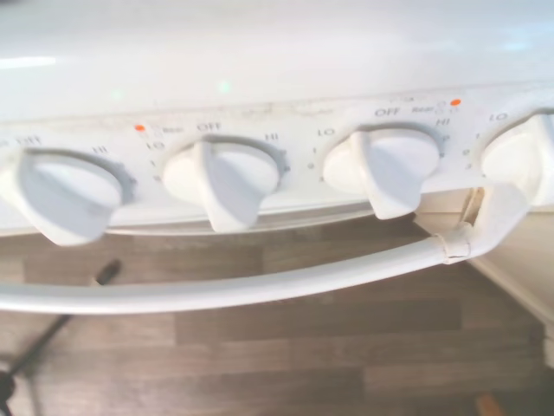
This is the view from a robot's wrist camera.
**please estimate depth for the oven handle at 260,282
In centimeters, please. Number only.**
31.6

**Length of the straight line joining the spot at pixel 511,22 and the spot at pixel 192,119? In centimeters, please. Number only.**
11.7

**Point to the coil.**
not in this picture

